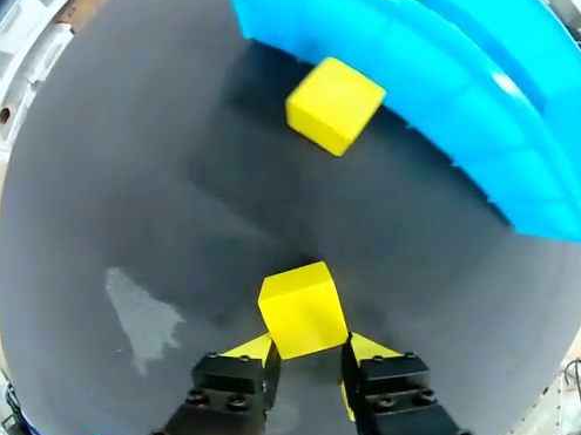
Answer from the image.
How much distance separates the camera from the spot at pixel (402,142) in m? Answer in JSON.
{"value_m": 0.121}
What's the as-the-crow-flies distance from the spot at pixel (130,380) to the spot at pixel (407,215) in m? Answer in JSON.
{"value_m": 0.217}
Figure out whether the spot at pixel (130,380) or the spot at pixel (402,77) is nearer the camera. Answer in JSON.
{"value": "spot at pixel (402,77)"}
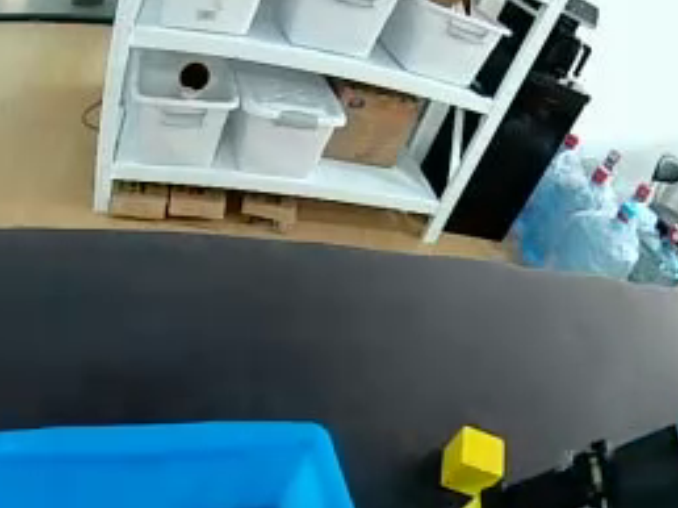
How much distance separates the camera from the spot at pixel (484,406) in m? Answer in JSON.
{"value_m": 0.389}
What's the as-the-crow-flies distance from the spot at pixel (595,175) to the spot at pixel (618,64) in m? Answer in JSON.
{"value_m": 0.729}
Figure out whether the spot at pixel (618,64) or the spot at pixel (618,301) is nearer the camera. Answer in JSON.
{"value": "spot at pixel (618,301)"}
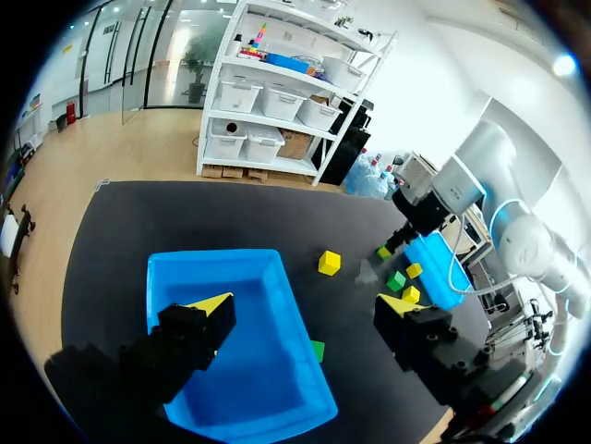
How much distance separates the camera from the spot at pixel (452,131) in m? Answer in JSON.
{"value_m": 2.429}
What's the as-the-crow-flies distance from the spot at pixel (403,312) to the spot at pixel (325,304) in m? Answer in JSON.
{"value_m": 0.244}
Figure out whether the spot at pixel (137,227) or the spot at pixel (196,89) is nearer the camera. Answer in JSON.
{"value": "spot at pixel (137,227)"}
